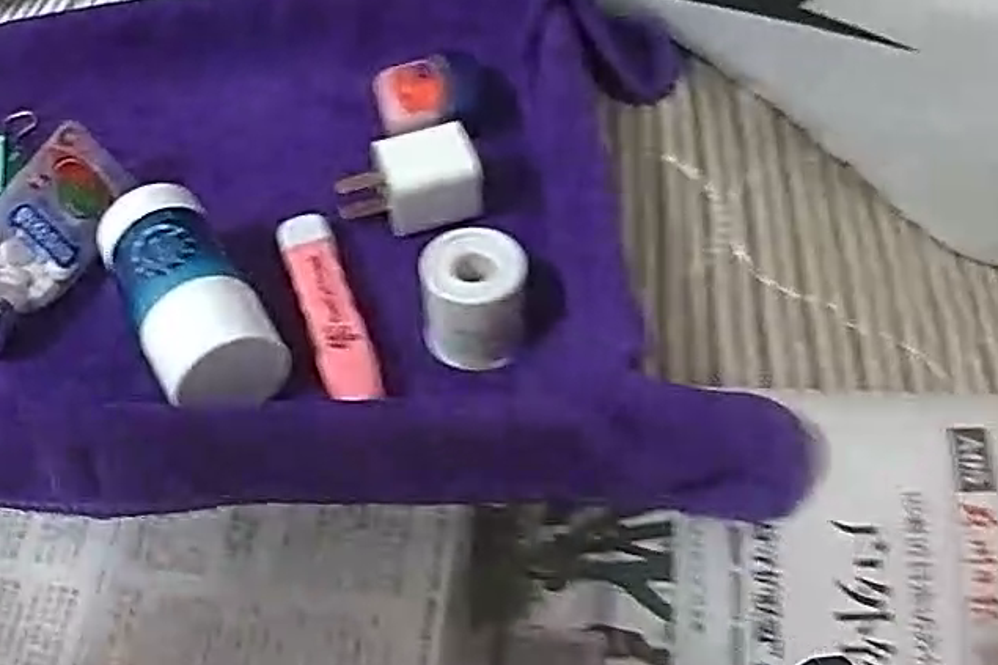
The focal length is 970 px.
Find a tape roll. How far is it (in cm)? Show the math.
Position in the image: (478, 268)
Edges: (474, 228), (474, 371)
Span in pixels = 371 - 228 = 143 px
Actual span: about 4.1 cm
Distance from the camera = focal length * actual span / span in pixels = 970 * 4.1 / 143 = 27.8 cm
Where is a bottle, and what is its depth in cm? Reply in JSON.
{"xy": [24, 253], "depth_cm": 30.2}
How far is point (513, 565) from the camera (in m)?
0.251
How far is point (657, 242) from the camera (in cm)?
30.9
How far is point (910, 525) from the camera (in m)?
0.230
